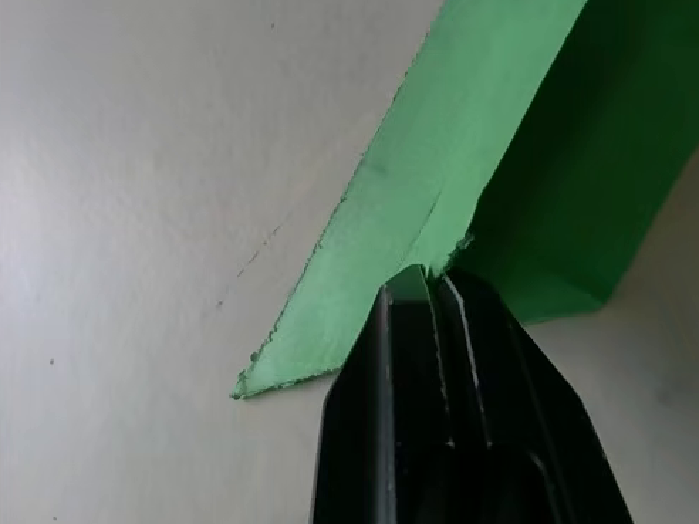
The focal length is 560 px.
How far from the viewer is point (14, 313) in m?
0.25

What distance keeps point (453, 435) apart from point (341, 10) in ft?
0.46

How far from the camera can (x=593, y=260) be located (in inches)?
3.80

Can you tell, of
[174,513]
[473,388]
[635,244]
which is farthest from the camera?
[174,513]

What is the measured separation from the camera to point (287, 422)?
0.14 meters

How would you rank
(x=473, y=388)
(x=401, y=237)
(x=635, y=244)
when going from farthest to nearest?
(x=401, y=237) → (x=635, y=244) → (x=473, y=388)

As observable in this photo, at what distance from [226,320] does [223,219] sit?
0.03 metres

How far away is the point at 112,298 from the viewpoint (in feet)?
0.67

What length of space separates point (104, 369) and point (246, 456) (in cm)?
7.9

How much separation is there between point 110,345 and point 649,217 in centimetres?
17.5

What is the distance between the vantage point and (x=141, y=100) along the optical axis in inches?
8.89

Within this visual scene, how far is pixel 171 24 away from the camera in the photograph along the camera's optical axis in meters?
0.23

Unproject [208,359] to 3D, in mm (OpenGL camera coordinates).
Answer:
(-41, -28, -165)

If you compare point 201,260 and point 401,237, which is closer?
point 401,237

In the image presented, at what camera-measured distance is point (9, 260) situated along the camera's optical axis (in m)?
0.27

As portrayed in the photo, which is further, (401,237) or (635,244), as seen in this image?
(401,237)

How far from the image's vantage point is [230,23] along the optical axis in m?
0.20

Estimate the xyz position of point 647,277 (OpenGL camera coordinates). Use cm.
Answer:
(5.2, -0.3, -9.4)

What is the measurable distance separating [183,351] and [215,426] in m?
0.03

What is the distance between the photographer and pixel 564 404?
64 millimetres

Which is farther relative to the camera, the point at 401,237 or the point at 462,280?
the point at 401,237

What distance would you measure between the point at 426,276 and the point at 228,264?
9.1cm

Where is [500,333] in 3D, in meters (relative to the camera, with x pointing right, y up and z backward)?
(0.020, -0.009, -0.071)
